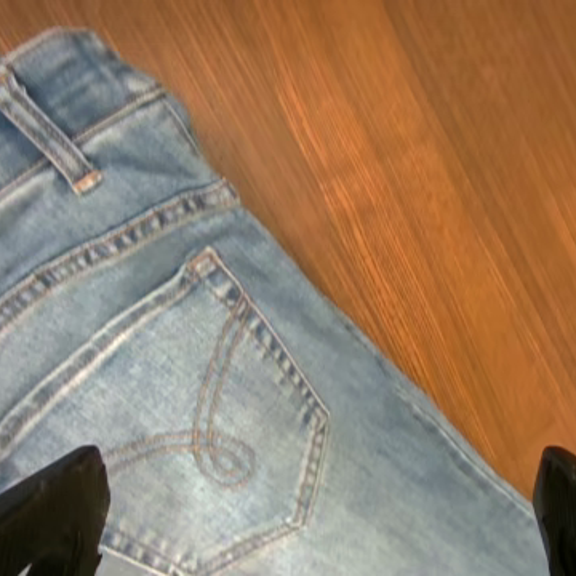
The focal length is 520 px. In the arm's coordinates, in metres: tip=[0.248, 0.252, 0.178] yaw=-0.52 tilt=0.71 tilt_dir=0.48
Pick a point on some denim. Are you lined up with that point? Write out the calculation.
Denim: pixel (63, 303)
Going straight down, the gripper lands at: (164, 394)
Error right in the image ≈ -0.050 m
Error up in the image ≈ 0.045 m
Image right, in the arm's axes = (cos(yaw), sin(yaw)) = (cos(-0.52), sin(-0.52)) = (0.868, -0.497)
Image up, in the arm's axes = (-sin(yaw), cos(yaw)) = (0.497, 0.868)
Move = error right · image right + error up · image up = -0.050 · (0.868, -0.497) + 0.045 · (0.497, 0.868) = (-0.021, 0.064) m
New position = tip + move = (0.248, 0.252) + (-0.021, 0.064) = (0.227, 0.316) m
Length of the move = √((-0.021)² + 0.064²) = 0.067 m
Lined up (within 0.02 m)? 0.067 ≥ 0.02, so no
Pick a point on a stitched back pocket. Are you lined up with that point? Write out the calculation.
Stitched back pocket: pixel (181, 391)
Going straight down, the gripper lands at: (164, 394)
Error right in the image ≈ 0.009 m
Error up in the image ≈ 0.002 m
Image right, in the arm's axes = (cos(yaw), sin(yaw)) = (cos(-0.52), sin(-0.52)) = (0.868, -0.497)
Image up, in the arm's axes = (-sin(yaw), cos(yaw)) = (0.497, 0.868)
Move = error right · image right + error up · image up = 0.009 · (0.868, -0.497) + 0.002 · (0.497, 0.868) = (0.009, -0.003) m
New position = tip + move = (0.248, 0.252) + (0.009, -0.003) = (0.257, 0.249) m
Length of the move = √(0.009² + (-0.003)²) = 0.009 m
Lined up (within 0.02 m)? 0.009 < 0.02, so yes
